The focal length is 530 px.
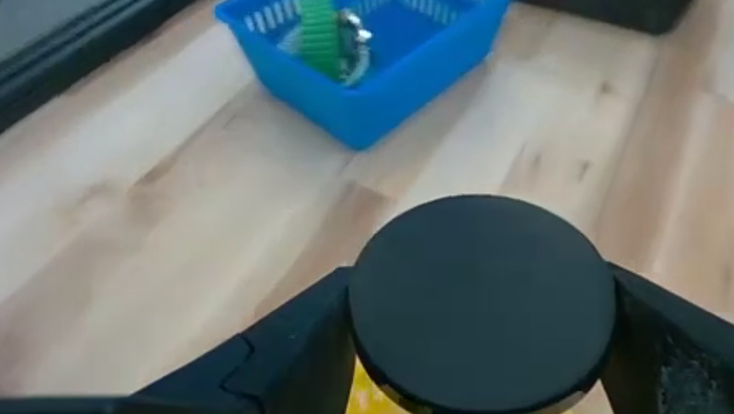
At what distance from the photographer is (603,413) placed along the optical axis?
8.29 inches

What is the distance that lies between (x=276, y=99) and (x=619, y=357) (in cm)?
28.6

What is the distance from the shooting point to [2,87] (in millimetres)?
329

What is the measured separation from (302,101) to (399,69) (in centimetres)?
6.6

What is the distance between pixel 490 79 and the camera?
13.49 inches

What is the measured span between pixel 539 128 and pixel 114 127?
0.253 m

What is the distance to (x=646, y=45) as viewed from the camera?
0.358 meters

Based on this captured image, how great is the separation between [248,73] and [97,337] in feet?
0.605

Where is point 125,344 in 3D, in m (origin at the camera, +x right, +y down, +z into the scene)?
(-0.104, 0.059, 0.245)

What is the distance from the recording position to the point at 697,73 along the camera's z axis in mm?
338

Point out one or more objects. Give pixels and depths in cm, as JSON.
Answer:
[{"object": "hourglass", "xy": [485, 301], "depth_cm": 8.7}]

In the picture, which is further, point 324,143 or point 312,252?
point 324,143

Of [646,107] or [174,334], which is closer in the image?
[174,334]

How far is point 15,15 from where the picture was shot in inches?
75.06

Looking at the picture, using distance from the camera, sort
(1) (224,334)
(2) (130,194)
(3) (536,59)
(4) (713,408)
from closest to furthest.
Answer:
(4) (713,408) < (1) (224,334) < (2) (130,194) < (3) (536,59)

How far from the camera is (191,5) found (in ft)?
1.336

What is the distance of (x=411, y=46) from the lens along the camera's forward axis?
1.182 feet

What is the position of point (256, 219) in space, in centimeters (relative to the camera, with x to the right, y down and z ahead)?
(-5.6, 0.6, 28.3)
